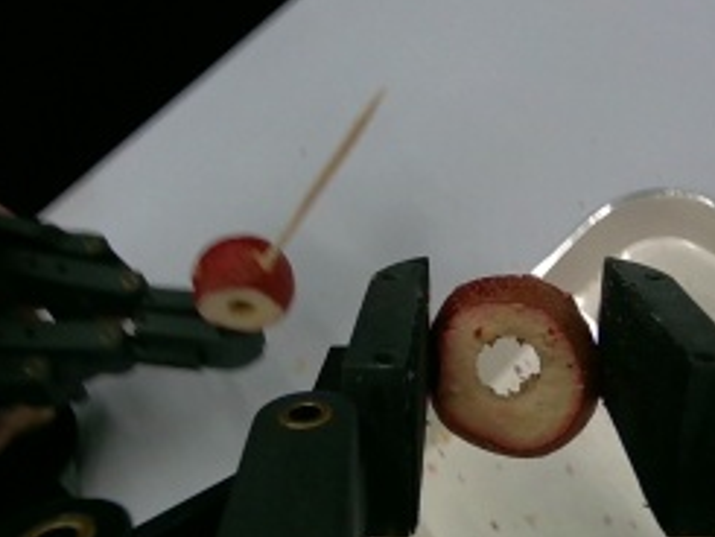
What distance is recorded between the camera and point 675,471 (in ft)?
0.223

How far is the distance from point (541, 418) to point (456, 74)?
267 millimetres

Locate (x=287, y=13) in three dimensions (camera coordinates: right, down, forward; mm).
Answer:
(-47, -179, 456)

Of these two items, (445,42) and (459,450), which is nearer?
(459,450)

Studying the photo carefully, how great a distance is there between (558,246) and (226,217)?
0.195 meters

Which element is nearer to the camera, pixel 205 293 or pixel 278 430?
pixel 278 430

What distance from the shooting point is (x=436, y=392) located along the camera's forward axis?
0.287 feet

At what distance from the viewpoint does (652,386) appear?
0.244 feet

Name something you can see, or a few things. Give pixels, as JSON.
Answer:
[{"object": "strawberry slice", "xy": [515, 363]}]

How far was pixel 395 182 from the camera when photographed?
0.301 meters

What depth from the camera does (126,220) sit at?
417 millimetres

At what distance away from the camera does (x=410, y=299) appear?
9.0 cm

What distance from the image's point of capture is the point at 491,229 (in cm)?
25.4

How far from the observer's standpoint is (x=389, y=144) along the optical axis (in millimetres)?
318

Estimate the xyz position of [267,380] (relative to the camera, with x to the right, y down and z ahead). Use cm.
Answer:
(-3.7, 4.8, 27.9)

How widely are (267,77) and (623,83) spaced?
0.241 metres

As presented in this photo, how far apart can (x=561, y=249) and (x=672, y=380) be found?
146 millimetres
